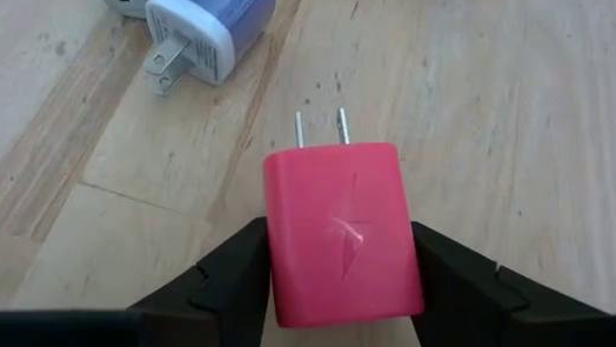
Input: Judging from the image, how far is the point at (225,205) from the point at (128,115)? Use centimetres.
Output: 4.5cm
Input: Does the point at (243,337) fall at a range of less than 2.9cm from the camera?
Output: nope
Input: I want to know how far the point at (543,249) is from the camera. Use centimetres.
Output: 11.9cm
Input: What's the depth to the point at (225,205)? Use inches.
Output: 4.4in
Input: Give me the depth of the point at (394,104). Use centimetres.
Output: 13.5cm
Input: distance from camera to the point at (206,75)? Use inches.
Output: 5.0in
